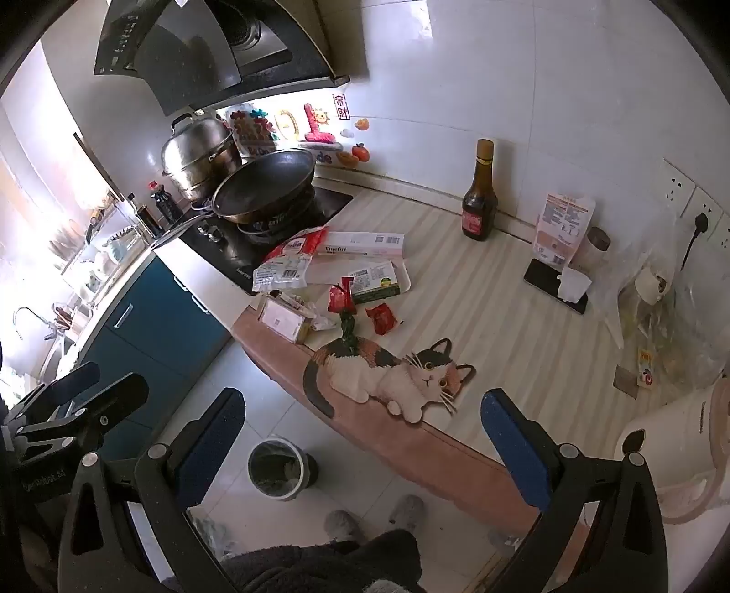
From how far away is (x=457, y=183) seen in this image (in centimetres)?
59.7

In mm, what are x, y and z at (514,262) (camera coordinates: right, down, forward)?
(332, -102, 557)

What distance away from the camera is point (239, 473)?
3.689ft

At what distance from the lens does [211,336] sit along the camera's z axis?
139.1 centimetres

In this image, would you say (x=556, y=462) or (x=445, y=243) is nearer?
(x=556, y=462)

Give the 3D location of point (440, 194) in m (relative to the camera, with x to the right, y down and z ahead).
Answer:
(0.190, -0.285, 0.651)

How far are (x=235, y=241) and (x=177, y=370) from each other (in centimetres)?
96.0

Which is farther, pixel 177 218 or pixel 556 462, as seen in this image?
pixel 177 218

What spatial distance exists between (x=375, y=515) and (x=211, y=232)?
1223 millimetres

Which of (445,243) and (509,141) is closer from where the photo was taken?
(509,141)

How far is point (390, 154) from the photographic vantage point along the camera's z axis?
0.645 m

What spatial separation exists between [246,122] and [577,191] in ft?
3.552

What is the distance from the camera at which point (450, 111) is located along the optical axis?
452mm

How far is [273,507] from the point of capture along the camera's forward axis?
1015mm

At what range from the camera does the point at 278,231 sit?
713mm

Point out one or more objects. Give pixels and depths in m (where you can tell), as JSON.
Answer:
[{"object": "pouch", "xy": [563, 227], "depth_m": 0.452}, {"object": "small trash bin", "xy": [278, 470], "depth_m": 1.033}, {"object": "white appliance", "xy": [675, 461]}, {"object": "long white box", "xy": [365, 243], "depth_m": 0.617}, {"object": "red-and-white plastic bag", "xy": [285, 262], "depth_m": 0.611}, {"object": "dark bottle", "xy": [479, 200], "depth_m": 0.526}]

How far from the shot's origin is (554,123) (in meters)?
0.332

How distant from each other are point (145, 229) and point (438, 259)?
1.157m
